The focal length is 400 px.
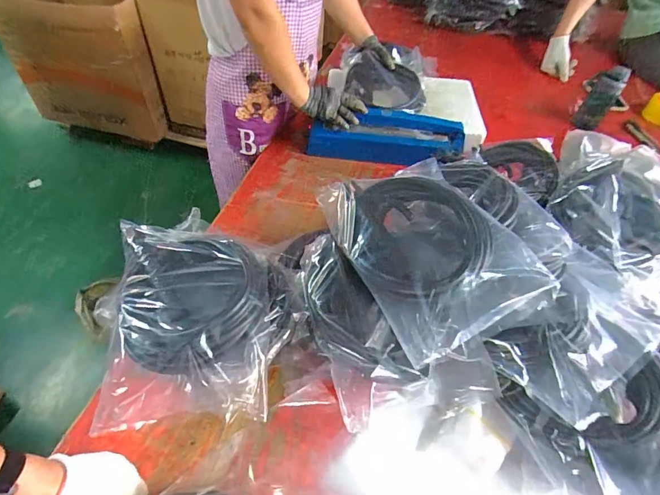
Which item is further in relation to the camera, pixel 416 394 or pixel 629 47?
pixel 629 47

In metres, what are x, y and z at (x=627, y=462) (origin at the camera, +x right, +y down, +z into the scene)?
(0.369, 0.268, 0.510)

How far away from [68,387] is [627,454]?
1.617 meters

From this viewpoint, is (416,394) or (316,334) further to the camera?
(316,334)

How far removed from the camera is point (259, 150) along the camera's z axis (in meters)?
1.021

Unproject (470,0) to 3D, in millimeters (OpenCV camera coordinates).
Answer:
(546, -964, 1588)

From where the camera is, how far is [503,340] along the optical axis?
1.941 ft

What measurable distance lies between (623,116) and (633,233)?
740 mm

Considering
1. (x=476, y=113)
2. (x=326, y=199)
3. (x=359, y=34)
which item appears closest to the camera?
(x=326, y=199)

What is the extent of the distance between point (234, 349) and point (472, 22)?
5.490ft

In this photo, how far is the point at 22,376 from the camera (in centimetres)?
142.9

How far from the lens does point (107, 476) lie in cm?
49.9

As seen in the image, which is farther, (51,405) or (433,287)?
(51,405)

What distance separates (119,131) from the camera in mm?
1964

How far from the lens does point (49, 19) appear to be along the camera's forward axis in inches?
59.40

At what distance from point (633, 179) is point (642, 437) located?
1.673ft

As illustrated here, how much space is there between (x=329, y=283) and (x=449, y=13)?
142.7 centimetres

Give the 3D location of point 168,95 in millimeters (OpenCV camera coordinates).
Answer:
(-754, -705, 1852)

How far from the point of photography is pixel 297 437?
23.81 inches

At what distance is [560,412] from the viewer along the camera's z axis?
1.694 ft

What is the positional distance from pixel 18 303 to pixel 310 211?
4.671ft

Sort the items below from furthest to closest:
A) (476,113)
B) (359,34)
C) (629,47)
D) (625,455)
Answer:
(629,47) → (359,34) → (476,113) → (625,455)

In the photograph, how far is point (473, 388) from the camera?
58.0 cm
